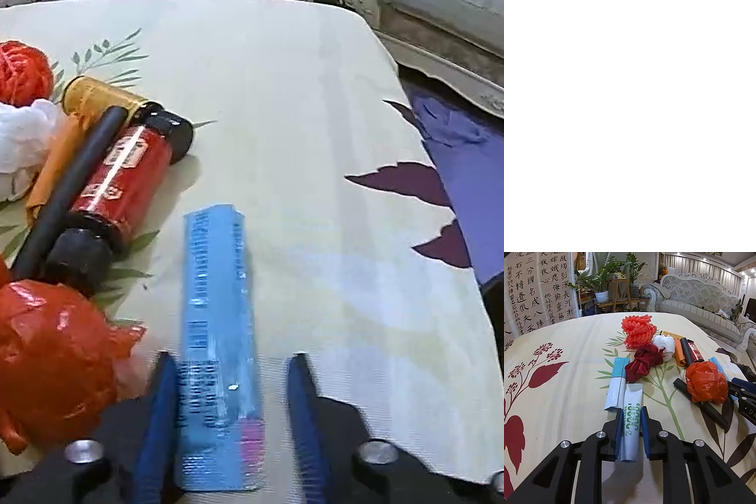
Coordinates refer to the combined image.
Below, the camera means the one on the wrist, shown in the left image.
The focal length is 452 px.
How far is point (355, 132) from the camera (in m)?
0.21
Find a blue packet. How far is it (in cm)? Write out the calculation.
Location: (220, 334)
Opposite edges: (181, 348), (255, 348)
Apparent size = 255 - 181 = 74 px
Physical size ≈ 2.0 cm
Depth = focal length × physical size / apparent size = 452 × 2.0 / 74 = 12.2 cm
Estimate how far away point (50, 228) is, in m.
0.14
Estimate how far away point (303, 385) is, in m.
0.10
